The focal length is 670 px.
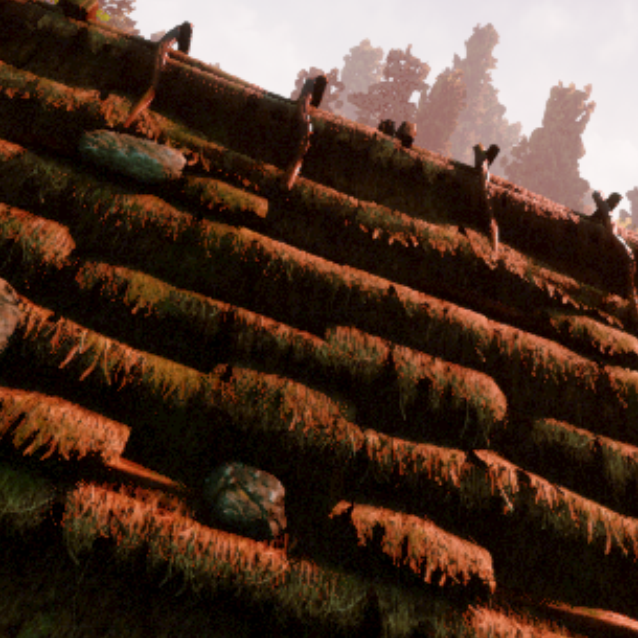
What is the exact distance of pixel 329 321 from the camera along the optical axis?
5853mm

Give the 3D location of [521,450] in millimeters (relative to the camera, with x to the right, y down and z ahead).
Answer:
(1695, 1062, 5751)

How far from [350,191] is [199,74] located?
217cm

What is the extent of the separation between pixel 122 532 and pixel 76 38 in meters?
5.48

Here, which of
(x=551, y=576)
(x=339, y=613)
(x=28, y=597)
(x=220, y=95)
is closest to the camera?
(x=28, y=597)

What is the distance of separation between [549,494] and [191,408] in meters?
2.77

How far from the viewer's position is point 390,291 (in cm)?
639

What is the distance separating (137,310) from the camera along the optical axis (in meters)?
5.18

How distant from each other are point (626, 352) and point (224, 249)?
13.3 feet

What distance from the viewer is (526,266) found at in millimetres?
7081

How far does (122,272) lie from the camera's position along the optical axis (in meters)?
5.34

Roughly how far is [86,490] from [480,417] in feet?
10.0

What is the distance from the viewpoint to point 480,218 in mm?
7586

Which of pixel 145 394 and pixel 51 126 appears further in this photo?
pixel 51 126

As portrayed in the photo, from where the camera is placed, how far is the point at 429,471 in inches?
200

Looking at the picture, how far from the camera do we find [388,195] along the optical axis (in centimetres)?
730

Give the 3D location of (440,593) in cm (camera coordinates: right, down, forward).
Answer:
(80, 176, 467)

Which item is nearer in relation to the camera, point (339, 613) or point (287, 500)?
point (339, 613)

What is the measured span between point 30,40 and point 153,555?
5513 millimetres

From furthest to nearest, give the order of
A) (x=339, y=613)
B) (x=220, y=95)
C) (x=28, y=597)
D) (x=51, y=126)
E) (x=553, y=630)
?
(x=220, y=95)
(x=51, y=126)
(x=553, y=630)
(x=339, y=613)
(x=28, y=597)

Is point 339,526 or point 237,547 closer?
point 237,547

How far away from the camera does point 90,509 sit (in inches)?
164

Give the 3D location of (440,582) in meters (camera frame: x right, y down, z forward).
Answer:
(0.77, 1.62, 4.49)
